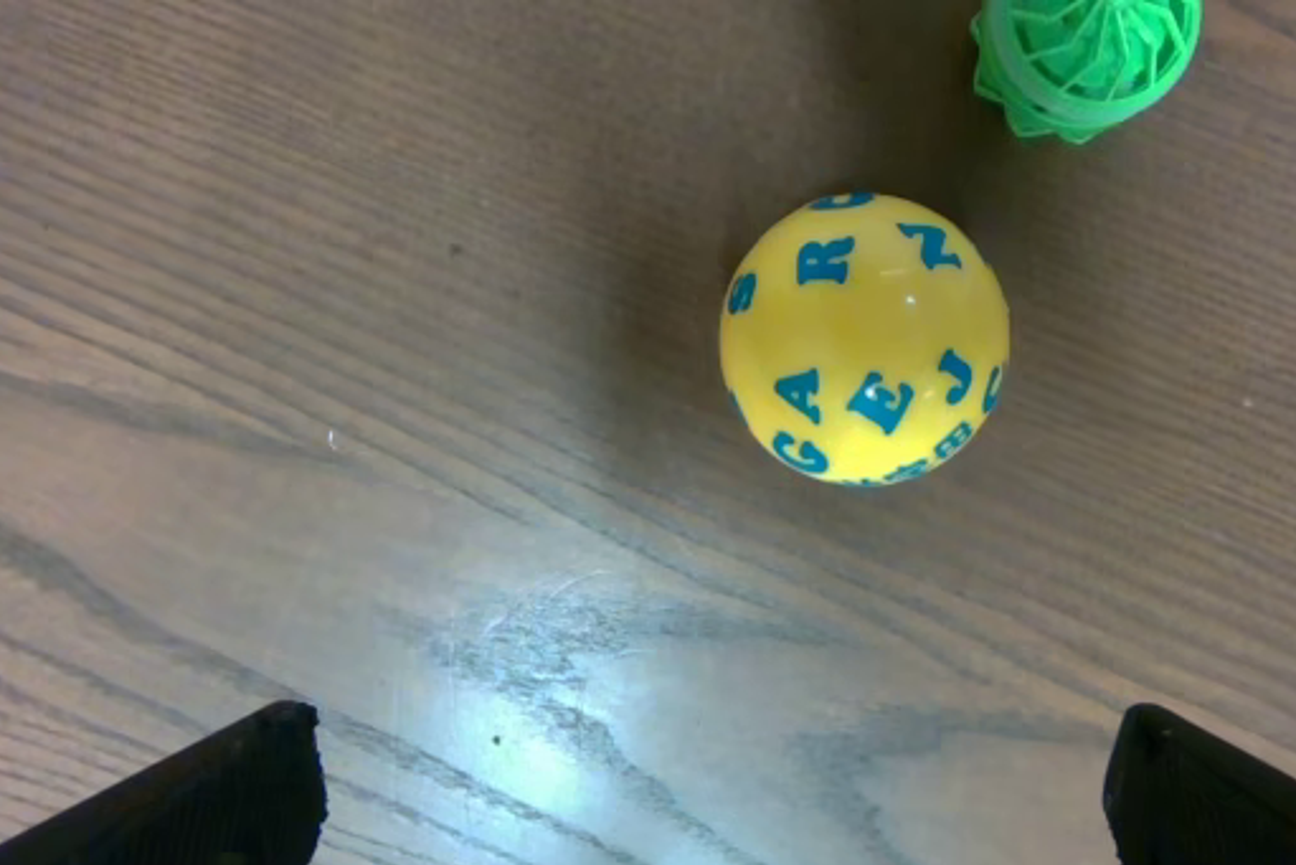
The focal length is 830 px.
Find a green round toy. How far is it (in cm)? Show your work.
Location: (1084, 59)
Endpoints: (977, 71), (1183, 71)
Size in the image = 1183 − 977 = 206 px
Actual size ≈ 4.8 cm
Depth = focal length × actual size ÷ size in the image = 830 × 4.8 ÷ 206 = 19.3 cm
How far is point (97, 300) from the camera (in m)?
0.224
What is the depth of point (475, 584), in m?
0.228
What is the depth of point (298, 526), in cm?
22.7
